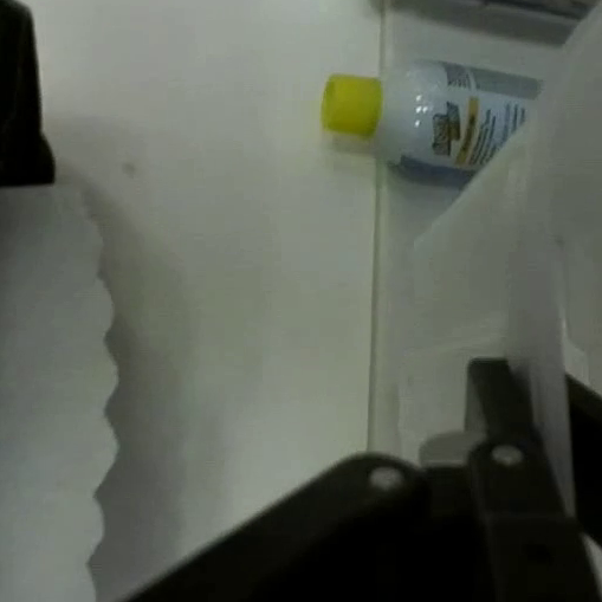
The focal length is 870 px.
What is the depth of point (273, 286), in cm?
49.9
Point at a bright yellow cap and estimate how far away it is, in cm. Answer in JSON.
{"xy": [351, 104], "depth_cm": 48.3}
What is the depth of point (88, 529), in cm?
30.6
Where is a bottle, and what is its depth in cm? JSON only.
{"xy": [459, 116], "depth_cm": 48.2}
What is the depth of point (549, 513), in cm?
10.7
